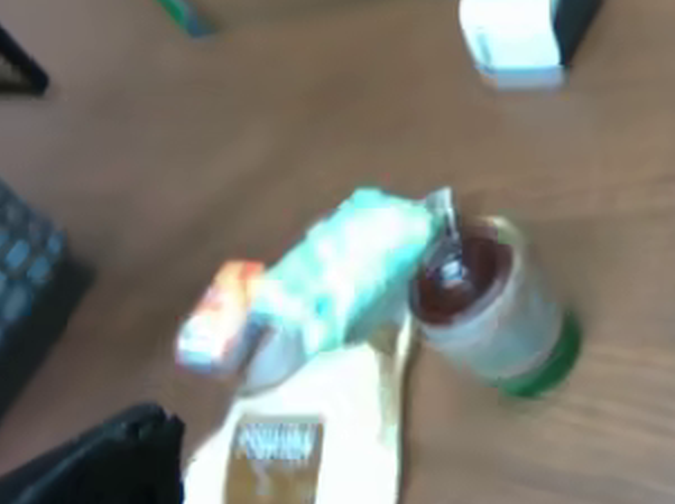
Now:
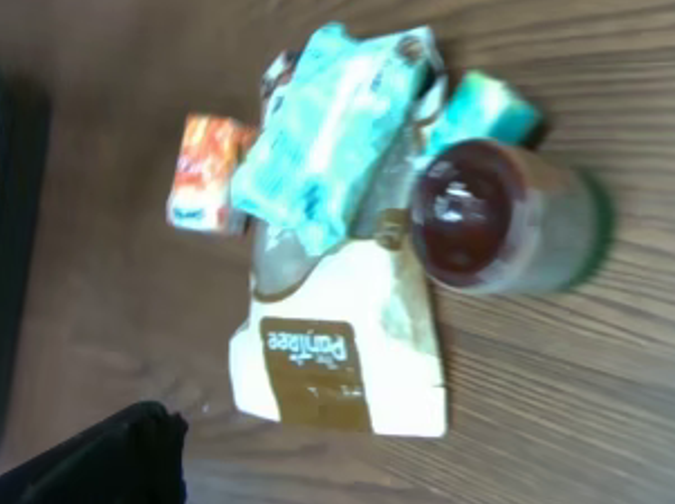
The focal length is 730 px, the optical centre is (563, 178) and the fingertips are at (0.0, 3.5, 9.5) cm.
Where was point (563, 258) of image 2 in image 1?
[535, 333]
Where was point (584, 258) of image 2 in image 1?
[552, 355]
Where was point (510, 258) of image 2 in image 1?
[488, 301]
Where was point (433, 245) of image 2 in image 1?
[425, 296]
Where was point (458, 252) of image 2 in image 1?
[445, 299]
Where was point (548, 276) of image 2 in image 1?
[519, 345]
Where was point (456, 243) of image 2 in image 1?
[445, 292]
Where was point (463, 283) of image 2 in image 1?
[443, 322]
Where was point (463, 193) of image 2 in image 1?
[455, 267]
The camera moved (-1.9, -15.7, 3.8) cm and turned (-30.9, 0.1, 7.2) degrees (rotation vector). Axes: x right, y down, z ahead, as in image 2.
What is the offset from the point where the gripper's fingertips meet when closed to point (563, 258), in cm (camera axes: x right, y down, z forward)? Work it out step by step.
In image 1: (535, 333)
Lens distortion: small
Without the rotation = (535, 333) rotated by (30.9, -0.1, -7.2) degrees = (527, -68)
Parallax in y = -68 - 258 = -326 px
Pixels from centre = -68 - 178 = -246 px
Depth = (focal length * move down - pixels from centre * move ahead) / parallax = (730 * (-15.7) - (-246) * 3.8) / (-326) = (-11461 - (-934.8)) / (-326) = -10526.2 / (-326) = 32.3 cm
Right of the camera = (x - centre x) * depth / focal length = (563 - 563) * 32.3 / 730 = 0.0 cm
Down from the camera = (y - centre y) * depth / focal length = (258 - 178) * 32.3 / 730 = 3.5 cm
Offset = (right, down, depth) - fingertips = (0.0, 3.5, 32.3) - (0.0, 3.5, 9.5) = (0.0, 0.0, 22.8) cm
Would closing now pinch that exact spot? no
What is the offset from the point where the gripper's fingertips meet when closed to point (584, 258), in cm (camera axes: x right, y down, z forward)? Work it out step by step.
In image 1: (552, 355)
Lens distortion: small
Without the rotation = (552, 355) rotated by (30.9, -0.1, -7.2) degrees = (548, -48)
Parallax in y = -48 - 258 = -306 px
Pixels from centre = -48 - 178 = -226 px
Depth = (focal length * move down - pixels from centre * move ahead) / parallax = (730 * (-15.7) - (-226) * 3.8) / (-306) = (-11461 - (-858.8)) / (-306) = -10602.2 / (-306) = 34.6 cm
Right of the camera = (x - centre x) * depth / focal length = (584 - 563) * 34.6 / 730 = 1.0 cm
Down from the camera = (y - centre y) * depth / focal length = (258 - 178) * 34.6 / 730 = 3.8 cm
Offset = (right, down, depth) - fingertips = (1.0, 3.8, 34.6) - (0.0, 3.5, 9.5) = (1.0, 0.3, 25.1) cm
Would closing now pinch that exact spot? no
